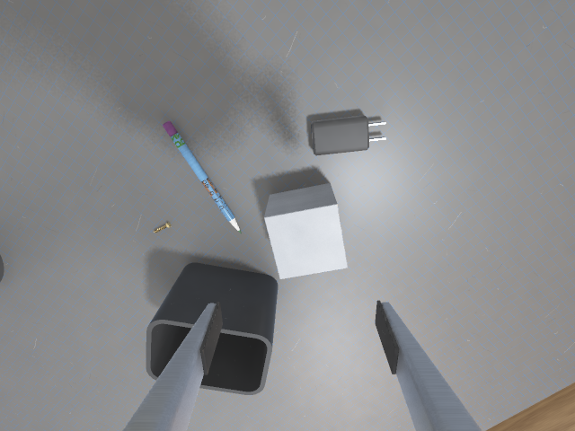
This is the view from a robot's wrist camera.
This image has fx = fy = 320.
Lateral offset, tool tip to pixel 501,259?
0.209 meters right or so.
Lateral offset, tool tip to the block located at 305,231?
0.007 meters right or so.
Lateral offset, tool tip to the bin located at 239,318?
0.048 meters left or so.
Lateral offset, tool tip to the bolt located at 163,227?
0.132 meters left or so.
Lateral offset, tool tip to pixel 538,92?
0.201 meters right or so.
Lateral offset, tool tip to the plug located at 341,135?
0.037 meters right or so.
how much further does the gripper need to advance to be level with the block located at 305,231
0.114 meters more.
